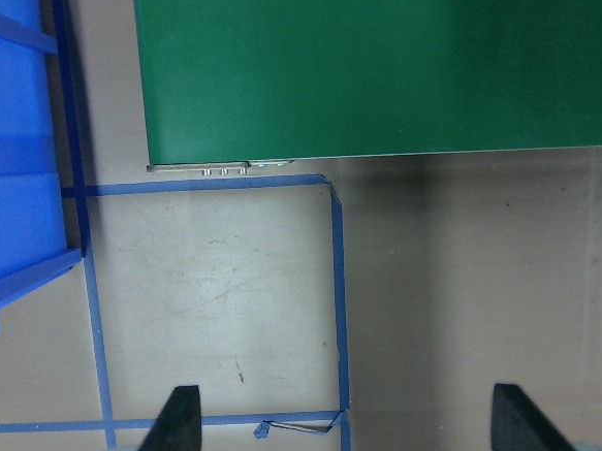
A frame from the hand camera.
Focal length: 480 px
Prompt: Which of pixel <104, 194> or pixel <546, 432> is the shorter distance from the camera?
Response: Pixel <546, 432>

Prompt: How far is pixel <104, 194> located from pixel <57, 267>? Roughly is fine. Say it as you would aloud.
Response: Seventy-nine millimetres

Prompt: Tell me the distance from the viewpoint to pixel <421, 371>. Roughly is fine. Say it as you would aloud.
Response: Four hundred seventy-four millimetres

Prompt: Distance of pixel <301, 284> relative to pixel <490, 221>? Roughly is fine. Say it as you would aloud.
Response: One hundred ninety millimetres

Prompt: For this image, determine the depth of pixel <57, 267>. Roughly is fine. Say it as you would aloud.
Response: Four hundred nineteen millimetres

